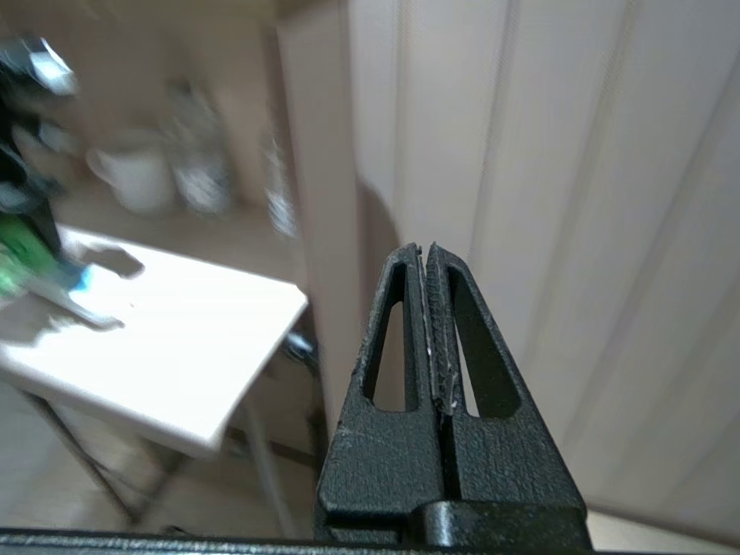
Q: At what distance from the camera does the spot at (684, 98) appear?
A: 497mm
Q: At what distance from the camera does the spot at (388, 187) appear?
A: 700mm
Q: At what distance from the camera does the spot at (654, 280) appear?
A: 639mm
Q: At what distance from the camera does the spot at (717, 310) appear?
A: 628mm
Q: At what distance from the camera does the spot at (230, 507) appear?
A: 1187mm
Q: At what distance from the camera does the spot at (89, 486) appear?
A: 1223mm
